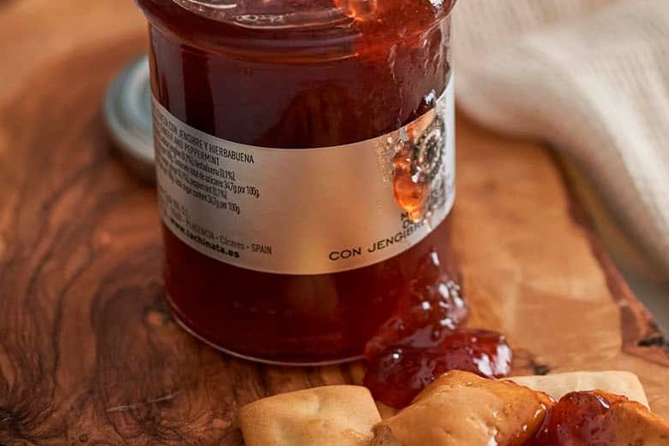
Say the depth of the jar lid seen at x=132, y=117.
A. 1365 mm
B. 833 mm
C. 509 mm
C
what depth is the jar label seen at x=308, y=192 at
A. 821 mm
B. 411 mm
C. 3275 mm
D. 1639 mm
B
Please determine whether the spot at x=417, y=230 is closer to the camera than the spot at x=533, y=104.
A. No
B. Yes
B
What's the distance from my viewpoint to the spot at x=580, y=403?
A. 207 mm
B. 106 mm
C. 405 mm
C
Work out how far the spot at x=319, y=421 is from the camera's viewpoint.
A. 408 mm
B. 697 mm
C. 1193 mm
D. 2041 mm
A
How far do you reckon the jar lid seen at x=132, y=117 is from the jar label seen at x=308, y=192?
A. 70 mm
B. 114 mm
B
Between the spot at x=580, y=403 and the spot at x=319, y=421, what's the distance?
A. 56 mm
B. 34 mm
A
